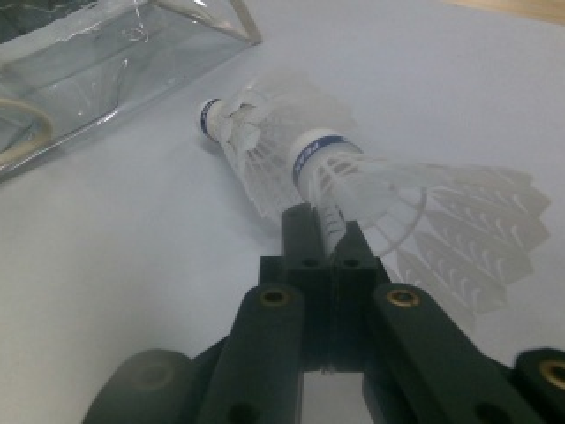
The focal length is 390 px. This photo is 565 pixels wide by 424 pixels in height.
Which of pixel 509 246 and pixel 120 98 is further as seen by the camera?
pixel 120 98

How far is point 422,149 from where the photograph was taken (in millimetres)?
211

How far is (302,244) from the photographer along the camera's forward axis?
88mm

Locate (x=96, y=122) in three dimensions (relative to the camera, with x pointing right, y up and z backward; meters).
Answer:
(-0.138, 0.066, -0.283)

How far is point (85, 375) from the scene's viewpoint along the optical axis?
15.7 cm

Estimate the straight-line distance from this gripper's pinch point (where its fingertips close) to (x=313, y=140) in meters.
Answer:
0.048

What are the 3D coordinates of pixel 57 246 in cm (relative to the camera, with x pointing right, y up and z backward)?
(-12.3, -1.9, -20.7)

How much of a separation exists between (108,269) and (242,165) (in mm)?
89

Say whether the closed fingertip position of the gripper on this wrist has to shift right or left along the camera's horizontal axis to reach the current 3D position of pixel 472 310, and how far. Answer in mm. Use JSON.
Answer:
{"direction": "right", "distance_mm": 55}

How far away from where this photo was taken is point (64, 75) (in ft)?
1.132

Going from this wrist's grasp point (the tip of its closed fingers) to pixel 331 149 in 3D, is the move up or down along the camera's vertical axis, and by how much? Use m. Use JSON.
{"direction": "up", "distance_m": 0.029}

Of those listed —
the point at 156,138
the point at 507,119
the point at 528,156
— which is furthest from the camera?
the point at 156,138

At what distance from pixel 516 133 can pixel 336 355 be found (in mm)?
187

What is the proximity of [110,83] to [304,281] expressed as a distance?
0.309m

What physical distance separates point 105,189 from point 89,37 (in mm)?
248

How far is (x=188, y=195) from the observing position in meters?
0.217

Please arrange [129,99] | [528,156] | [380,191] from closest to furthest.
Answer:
[380,191], [528,156], [129,99]

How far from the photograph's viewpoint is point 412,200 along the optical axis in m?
0.126

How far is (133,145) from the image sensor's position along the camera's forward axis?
258 mm

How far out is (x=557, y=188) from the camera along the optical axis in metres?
0.179

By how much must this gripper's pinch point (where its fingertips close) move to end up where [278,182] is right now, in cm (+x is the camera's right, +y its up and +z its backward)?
(-1.0, 1.9, -4.9)

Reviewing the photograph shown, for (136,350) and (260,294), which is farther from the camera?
(136,350)

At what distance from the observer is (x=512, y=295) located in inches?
5.77

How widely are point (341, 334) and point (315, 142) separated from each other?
85mm

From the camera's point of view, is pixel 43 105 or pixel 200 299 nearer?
pixel 200 299

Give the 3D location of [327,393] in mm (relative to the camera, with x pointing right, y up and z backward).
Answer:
(16, -65, -137)
